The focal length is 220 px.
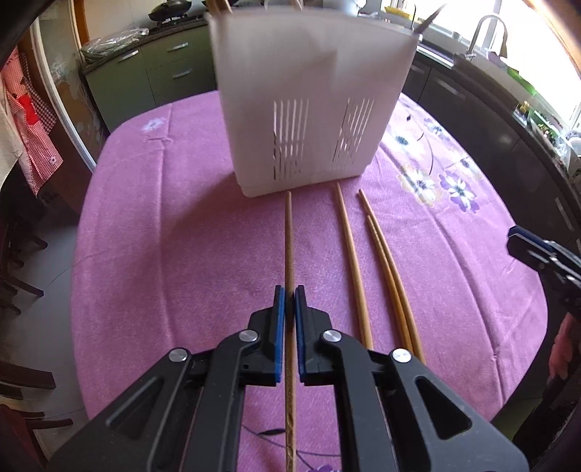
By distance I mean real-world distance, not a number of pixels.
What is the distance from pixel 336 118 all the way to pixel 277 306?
0.436 feet

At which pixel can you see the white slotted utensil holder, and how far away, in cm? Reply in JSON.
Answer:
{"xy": [312, 105], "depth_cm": 12.8}

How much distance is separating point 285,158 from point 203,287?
0.118 m

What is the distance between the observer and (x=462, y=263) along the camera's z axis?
6.98 inches

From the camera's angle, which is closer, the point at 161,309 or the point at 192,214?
the point at 161,309

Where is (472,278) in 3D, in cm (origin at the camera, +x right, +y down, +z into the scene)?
(19.1, 4.2, 17.0)

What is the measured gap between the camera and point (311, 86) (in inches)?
4.50

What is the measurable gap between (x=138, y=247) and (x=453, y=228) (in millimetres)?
321

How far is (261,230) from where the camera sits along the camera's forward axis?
0.609 feet

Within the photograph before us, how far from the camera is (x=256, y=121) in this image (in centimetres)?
12.9

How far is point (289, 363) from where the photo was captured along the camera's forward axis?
10.6 centimetres

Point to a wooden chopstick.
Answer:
[288, 240]

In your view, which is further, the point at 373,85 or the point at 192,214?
the point at 192,214

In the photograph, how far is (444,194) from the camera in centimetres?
22.2

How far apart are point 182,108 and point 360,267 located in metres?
0.347

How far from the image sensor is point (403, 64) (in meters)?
0.105

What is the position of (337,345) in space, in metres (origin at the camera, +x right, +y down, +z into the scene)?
(0.018, 0.039, 0.074)

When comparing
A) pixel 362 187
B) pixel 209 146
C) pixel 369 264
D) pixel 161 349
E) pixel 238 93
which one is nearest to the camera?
pixel 238 93

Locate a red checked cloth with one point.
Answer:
(33, 120)

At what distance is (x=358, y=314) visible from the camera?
0.504 feet
